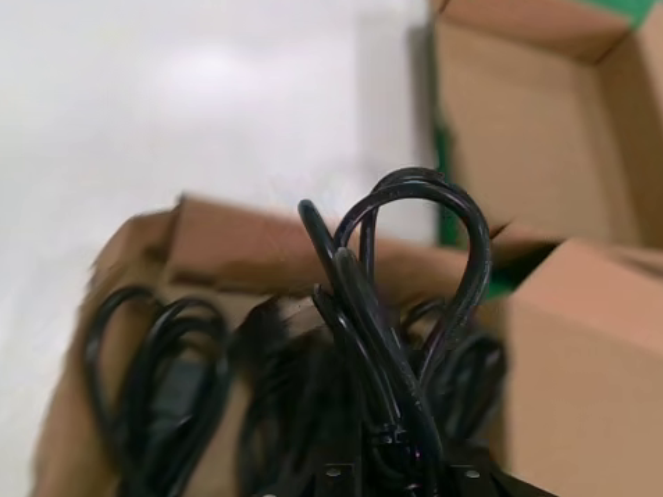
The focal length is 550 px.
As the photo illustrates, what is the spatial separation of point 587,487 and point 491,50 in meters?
0.358

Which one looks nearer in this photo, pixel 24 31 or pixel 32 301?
pixel 32 301

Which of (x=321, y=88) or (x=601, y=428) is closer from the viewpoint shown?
(x=601, y=428)

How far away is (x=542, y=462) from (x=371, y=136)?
0.248 m

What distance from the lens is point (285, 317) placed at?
30.5 cm

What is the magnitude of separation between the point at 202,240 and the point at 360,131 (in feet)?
0.557

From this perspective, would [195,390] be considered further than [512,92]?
No

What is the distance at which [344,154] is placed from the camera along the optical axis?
0.394 metres

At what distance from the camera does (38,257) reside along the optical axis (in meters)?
0.308

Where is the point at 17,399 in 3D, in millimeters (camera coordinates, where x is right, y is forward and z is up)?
(-156, 277, -75)

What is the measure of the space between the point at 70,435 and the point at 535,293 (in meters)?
0.264

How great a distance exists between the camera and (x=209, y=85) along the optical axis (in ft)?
1.273

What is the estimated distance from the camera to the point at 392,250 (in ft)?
0.996

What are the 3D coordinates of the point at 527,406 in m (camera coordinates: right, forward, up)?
(0.112, 0.306, -0.090)

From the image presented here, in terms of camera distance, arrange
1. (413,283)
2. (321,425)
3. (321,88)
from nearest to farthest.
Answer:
(321,425), (413,283), (321,88)

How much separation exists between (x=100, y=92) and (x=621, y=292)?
1.217ft

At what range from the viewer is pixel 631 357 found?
368mm

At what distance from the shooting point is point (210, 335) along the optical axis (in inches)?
11.64

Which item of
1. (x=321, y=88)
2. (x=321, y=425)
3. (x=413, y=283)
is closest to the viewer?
(x=321, y=425)

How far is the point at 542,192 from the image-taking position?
42.5 cm

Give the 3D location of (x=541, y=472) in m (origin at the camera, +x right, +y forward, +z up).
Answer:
(0.116, 0.294, -0.124)

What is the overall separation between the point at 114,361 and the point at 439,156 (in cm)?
25.9

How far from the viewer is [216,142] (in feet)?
1.213
